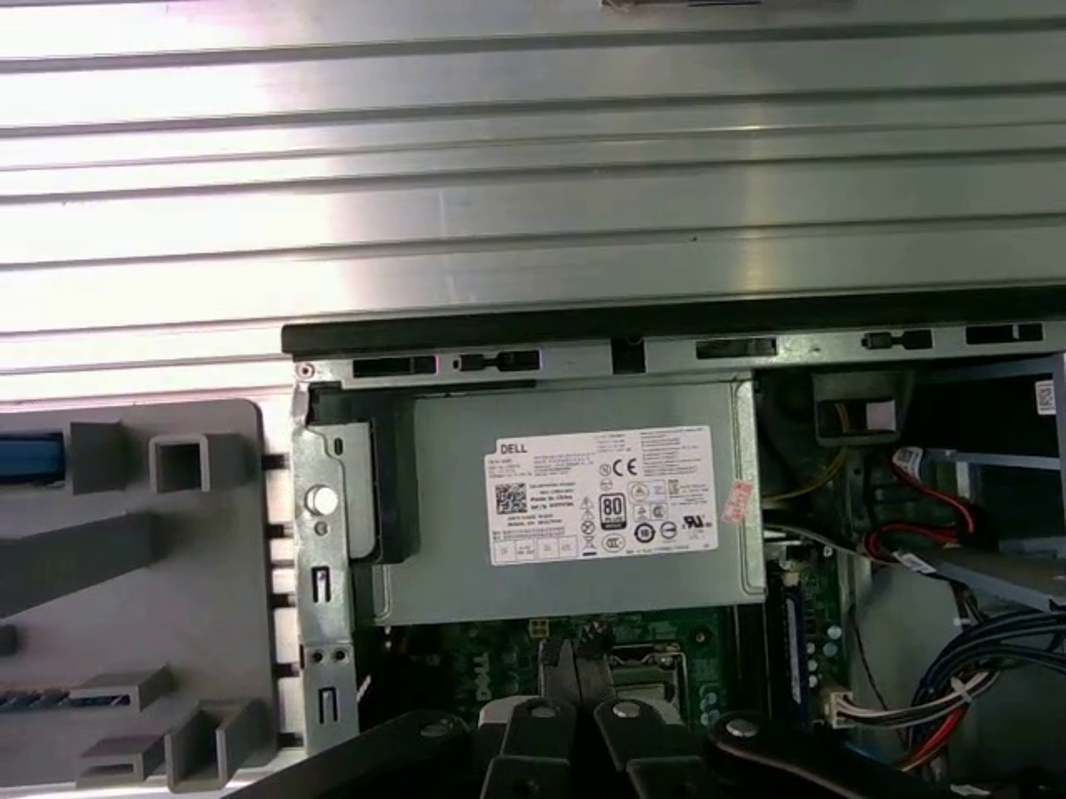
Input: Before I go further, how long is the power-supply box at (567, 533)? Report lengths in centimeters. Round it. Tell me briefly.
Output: The object referred to as the power-supply box at (567, 533) is roughly 11cm long.
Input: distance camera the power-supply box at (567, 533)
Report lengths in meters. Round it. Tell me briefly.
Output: From the lens, the power-supply box at (567, 533) is about 0.22m away.
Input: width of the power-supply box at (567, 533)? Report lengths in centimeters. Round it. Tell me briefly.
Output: A gripper closing on the power-supply box at (567, 533) needs an opening of about 8cm.
